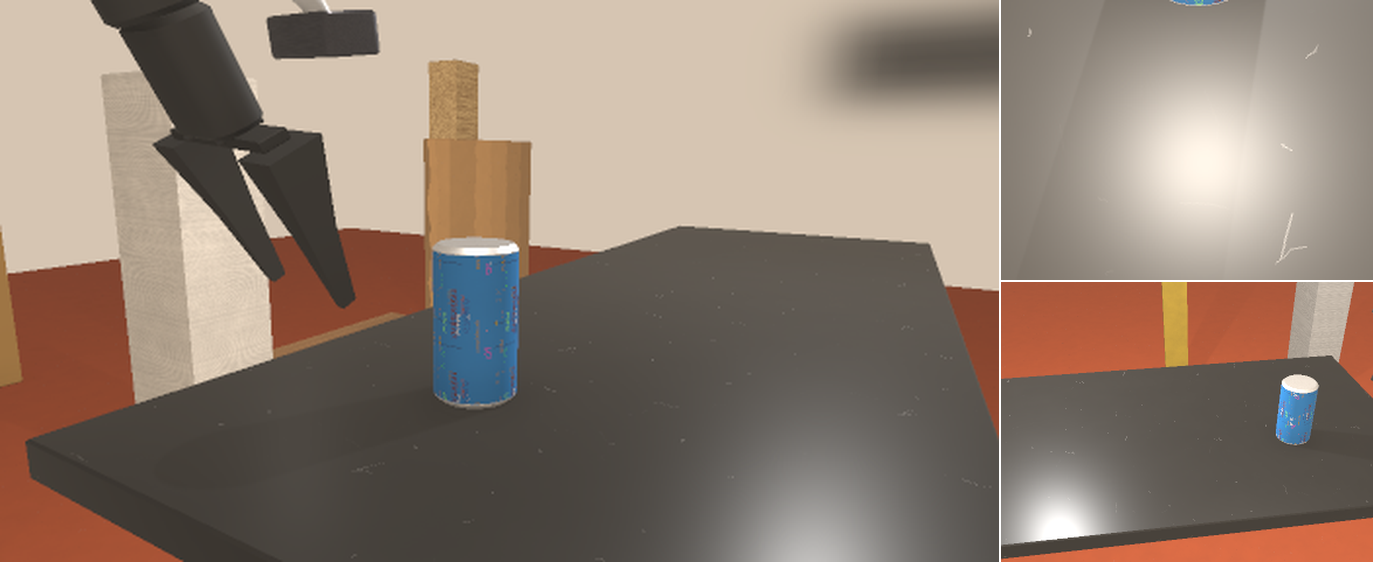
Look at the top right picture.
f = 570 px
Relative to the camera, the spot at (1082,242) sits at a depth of 0.237 m.
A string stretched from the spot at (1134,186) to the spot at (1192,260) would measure 0.038 m.
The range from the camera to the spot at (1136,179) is 0.241 m.
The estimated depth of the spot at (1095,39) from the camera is 0.251 m.
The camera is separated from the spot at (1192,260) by 0.235 m.
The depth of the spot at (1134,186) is 0.240 m.
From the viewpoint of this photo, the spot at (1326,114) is 0.242 m away.
